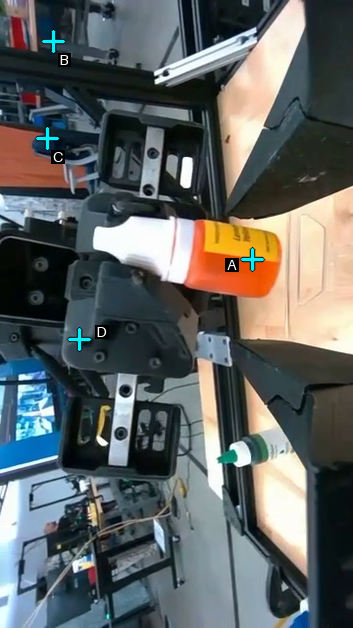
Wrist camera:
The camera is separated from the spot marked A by 0.08 m.
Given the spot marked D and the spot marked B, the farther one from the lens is the spot marked B.
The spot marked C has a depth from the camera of 3.08 m.
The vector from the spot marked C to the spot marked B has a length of 1.43 m.
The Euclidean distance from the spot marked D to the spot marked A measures 0.08 m.
